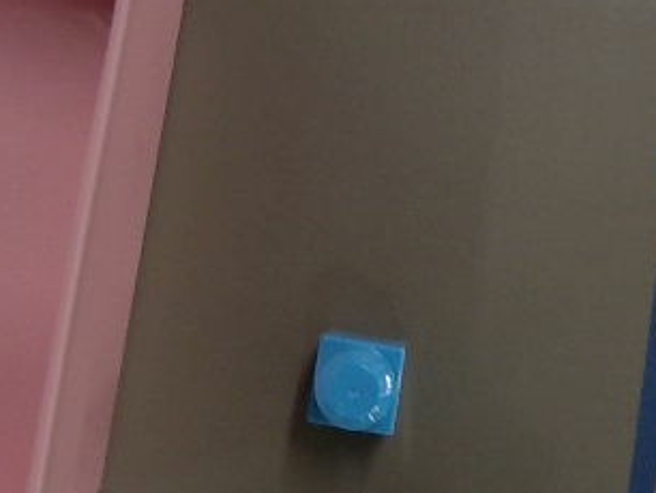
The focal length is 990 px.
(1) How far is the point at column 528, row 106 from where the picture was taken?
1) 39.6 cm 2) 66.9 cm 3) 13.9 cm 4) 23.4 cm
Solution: 1)
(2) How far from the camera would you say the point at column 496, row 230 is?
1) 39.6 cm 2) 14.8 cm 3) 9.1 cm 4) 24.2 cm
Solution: 1)
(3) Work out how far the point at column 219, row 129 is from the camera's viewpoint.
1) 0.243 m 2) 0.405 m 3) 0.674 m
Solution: 2)
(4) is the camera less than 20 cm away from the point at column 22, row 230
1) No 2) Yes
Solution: 1)
